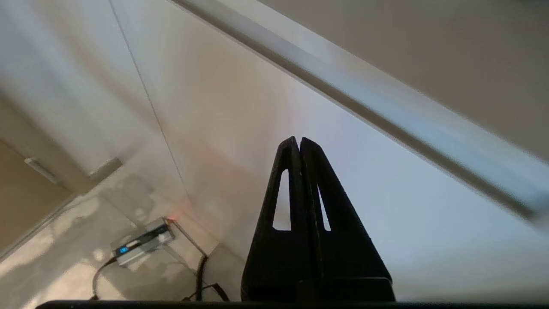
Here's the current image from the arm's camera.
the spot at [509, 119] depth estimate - 16.7 cm.
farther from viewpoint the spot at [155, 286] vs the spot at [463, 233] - The spot at [155, 286].
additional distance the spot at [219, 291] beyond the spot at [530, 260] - 84.0 cm.
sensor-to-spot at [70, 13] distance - 39.8 cm.
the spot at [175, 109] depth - 41.8 cm.
